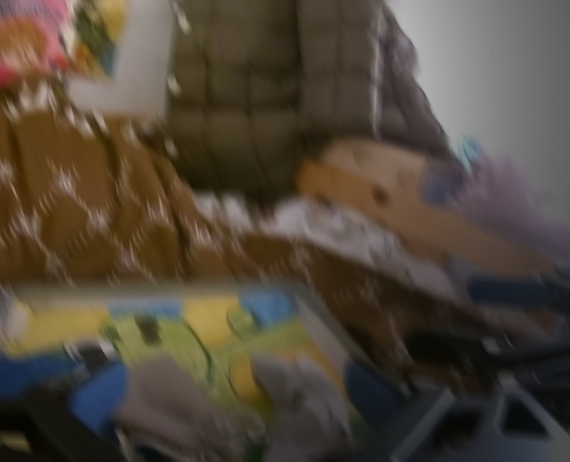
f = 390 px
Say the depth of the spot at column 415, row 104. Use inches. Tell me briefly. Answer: It's roughly 32.6 inches from the lens.
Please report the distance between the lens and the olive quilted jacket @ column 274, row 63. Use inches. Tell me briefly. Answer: The camera is 29.1 inches from the olive quilted jacket @ column 274, row 63.
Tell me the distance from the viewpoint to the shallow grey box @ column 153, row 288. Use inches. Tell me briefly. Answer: It's 17.2 inches away.
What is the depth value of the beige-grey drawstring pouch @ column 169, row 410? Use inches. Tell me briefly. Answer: Looks like 10.1 inches.
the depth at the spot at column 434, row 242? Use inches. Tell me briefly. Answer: Its depth is about 23.0 inches.
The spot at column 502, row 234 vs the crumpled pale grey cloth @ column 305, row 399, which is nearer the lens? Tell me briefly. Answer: The crumpled pale grey cloth @ column 305, row 399, by the look of it.
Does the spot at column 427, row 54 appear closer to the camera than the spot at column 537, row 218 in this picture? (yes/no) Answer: no
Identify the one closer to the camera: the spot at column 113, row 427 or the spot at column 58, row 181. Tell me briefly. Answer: The spot at column 113, row 427 is the nearer one.
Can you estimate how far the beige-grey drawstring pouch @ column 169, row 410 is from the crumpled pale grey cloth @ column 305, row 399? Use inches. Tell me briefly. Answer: Roughly 4.3 inches.
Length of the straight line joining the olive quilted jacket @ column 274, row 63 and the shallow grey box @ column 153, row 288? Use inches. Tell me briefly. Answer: Looks like 20.6 inches.
